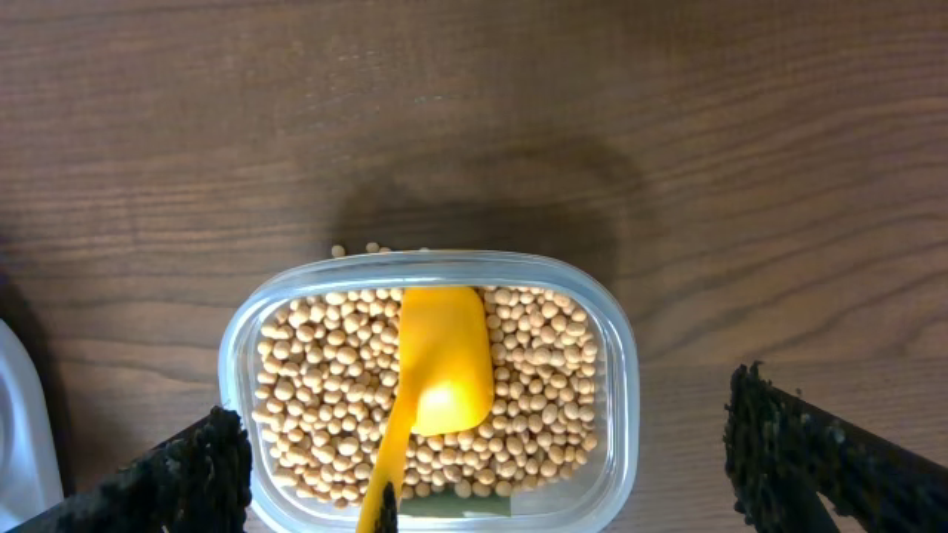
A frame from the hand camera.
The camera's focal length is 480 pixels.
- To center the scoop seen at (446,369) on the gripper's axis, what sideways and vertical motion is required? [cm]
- 0.9 centimeters to the left, 4.0 centimeters down.
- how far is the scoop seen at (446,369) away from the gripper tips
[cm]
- Roughly 8.6 centimeters.
